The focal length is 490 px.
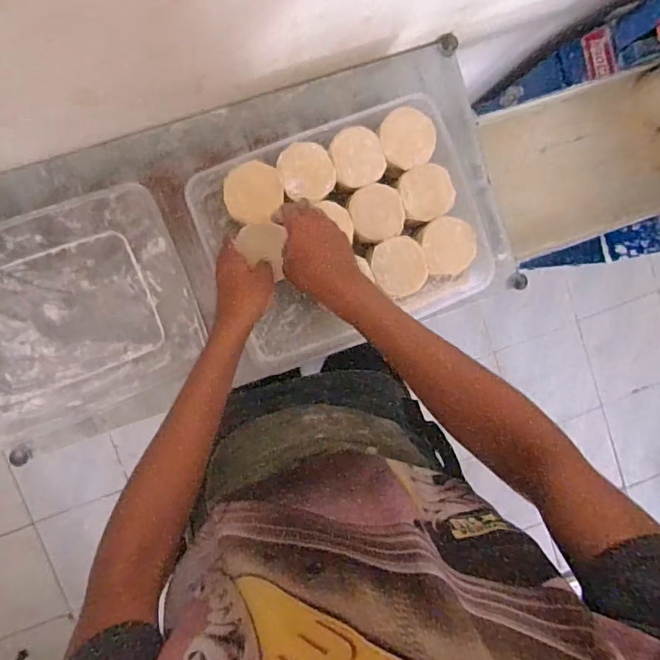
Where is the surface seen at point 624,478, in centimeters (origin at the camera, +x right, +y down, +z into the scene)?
(98.7, 49.7, 171.4)

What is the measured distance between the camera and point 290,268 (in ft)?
1.832

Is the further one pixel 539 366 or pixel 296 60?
pixel 539 366

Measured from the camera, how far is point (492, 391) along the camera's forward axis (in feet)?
1.515

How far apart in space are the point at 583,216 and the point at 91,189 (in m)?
0.844

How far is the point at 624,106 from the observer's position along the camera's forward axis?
843mm

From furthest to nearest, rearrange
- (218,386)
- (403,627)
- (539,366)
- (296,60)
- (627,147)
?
(539,366) → (627,147) → (296,60) → (218,386) → (403,627)

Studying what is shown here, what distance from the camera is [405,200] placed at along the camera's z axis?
0.690 metres

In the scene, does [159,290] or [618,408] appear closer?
[159,290]

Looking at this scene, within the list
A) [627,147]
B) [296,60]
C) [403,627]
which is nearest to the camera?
[403,627]

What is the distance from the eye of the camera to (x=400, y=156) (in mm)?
687

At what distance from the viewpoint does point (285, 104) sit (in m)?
0.717

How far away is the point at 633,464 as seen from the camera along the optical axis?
5.614 feet

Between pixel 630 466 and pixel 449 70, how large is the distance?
5.027 feet

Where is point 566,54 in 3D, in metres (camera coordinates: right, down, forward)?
(0.424, -0.498, 0.910)

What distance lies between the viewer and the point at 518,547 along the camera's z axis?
35.7 cm

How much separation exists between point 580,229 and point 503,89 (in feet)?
1.139

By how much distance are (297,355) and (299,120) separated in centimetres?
34.7

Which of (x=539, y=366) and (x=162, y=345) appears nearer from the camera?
(x=162, y=345)

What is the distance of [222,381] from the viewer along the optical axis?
503 mm

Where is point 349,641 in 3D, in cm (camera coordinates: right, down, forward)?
(1.0, 16.8, 26.8)

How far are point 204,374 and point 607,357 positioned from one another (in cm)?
152.9

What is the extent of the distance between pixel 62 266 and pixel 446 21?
0.633m
